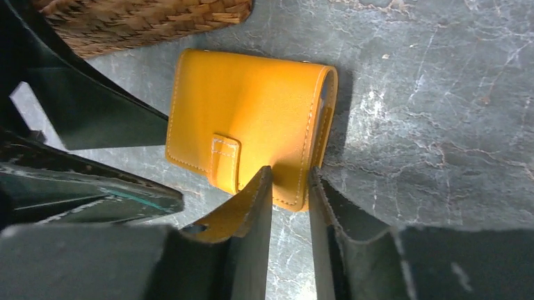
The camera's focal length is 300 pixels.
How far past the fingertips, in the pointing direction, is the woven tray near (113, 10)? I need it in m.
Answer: 0.073 m
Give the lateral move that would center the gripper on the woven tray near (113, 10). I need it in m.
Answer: 0.095 m left
